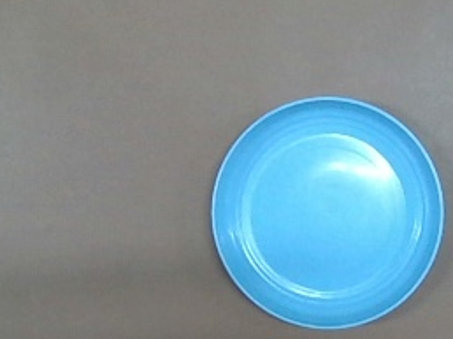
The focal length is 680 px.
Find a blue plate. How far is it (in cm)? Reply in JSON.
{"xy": [329, 197], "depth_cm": 59.3}
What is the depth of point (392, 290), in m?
0.589
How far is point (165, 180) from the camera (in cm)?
60.8
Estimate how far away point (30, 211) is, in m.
0.618
